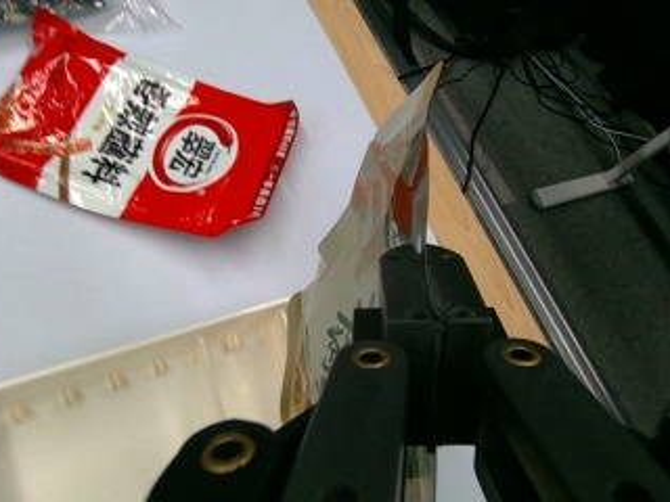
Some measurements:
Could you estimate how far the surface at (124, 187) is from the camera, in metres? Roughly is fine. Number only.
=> 0.36
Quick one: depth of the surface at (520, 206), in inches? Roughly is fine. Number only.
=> 56
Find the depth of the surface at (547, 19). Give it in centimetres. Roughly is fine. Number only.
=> 161
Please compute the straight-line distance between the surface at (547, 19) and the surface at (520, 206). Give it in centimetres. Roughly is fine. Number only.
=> 76
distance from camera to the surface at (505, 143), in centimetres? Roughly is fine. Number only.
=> 153
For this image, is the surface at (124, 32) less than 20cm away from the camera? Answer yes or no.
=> no
